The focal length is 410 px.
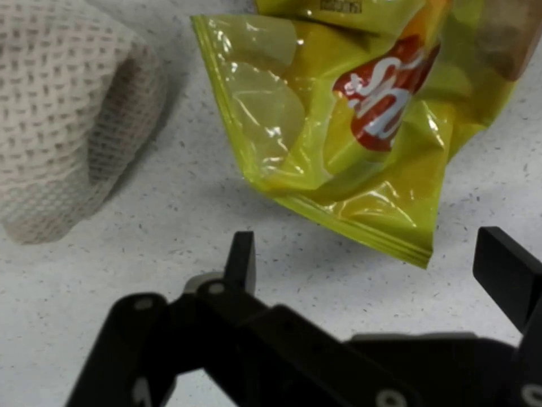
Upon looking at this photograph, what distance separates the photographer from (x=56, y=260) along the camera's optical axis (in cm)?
25.0

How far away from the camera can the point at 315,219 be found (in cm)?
15.5

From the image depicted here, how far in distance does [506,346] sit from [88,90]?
0.127 m

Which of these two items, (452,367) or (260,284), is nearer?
(452,367)

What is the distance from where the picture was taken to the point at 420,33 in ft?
0.387

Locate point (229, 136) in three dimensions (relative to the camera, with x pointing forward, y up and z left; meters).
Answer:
(0.148, 0.024, 0.015)

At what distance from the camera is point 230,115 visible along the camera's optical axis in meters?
0.145

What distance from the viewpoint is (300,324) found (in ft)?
0.305

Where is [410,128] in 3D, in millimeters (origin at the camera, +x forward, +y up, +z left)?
(143, 26, -49)

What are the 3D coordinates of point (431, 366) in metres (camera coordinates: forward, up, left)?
(0.087, -0.035, -0.034)

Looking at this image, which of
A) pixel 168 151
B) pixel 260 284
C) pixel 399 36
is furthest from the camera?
pixel 260 284

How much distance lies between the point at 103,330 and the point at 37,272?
0.618 ft

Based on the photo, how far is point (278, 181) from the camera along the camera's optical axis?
0.146 metres

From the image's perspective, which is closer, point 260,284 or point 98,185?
point 98,185

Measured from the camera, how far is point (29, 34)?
0.119 m

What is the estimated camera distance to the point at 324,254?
227 mm

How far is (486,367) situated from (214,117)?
0.140 meters

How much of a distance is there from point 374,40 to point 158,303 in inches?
3.96

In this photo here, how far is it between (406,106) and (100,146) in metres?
0.109

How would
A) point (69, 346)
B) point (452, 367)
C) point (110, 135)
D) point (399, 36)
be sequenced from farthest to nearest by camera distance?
point (69, 346) > point (110, 135) > point (399, 36) > point (452, 367)

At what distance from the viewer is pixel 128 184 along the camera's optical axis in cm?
21.0

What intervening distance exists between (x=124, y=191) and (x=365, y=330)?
0.168m

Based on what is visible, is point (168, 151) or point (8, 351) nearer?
point (168, 151)
